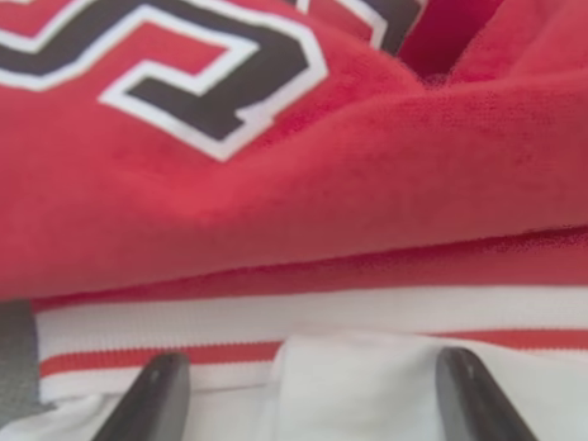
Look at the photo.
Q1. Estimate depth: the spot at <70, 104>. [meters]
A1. 0.102

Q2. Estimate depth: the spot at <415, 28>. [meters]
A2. 0.123

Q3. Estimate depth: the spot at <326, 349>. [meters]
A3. 0.116

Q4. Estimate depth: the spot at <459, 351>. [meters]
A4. 0.103

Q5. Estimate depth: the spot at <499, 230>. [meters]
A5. 0.107

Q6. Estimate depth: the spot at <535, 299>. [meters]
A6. 0.115

